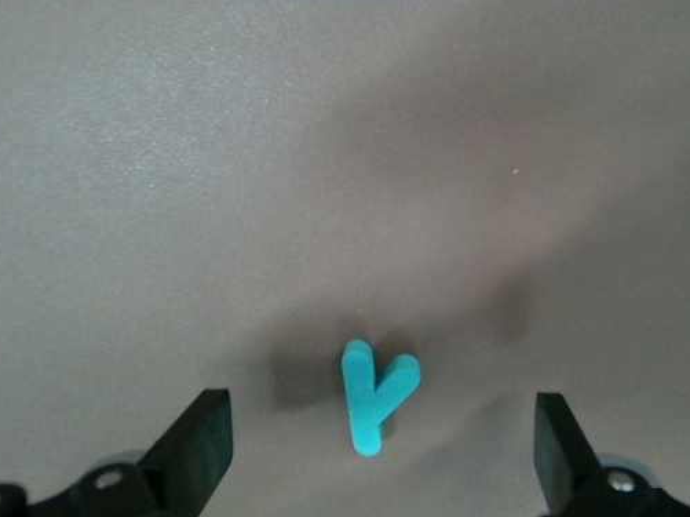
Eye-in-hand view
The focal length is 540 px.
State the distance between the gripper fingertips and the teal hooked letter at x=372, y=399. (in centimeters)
0.9 cm
